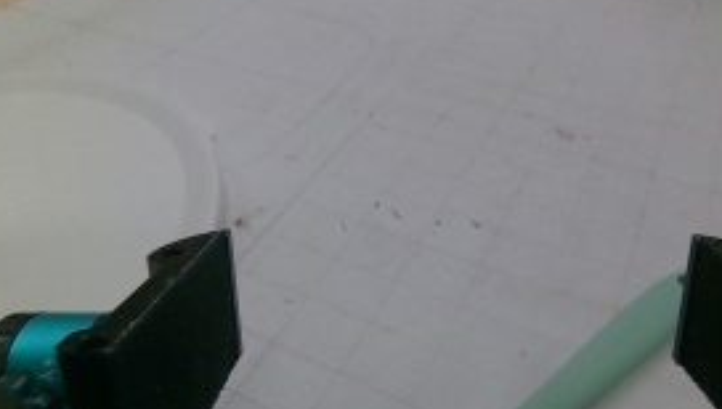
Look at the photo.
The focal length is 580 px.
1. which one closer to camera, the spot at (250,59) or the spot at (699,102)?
the spot at (699,102)
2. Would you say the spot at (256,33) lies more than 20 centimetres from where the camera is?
yes
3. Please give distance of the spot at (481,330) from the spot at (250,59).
20.2 centimetres
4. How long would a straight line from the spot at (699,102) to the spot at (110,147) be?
27.0 centimetres
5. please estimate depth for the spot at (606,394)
16.0 centimetres
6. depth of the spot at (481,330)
17.9 centimetres
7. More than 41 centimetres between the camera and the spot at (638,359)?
no
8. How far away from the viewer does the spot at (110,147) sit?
24.3 centimetres
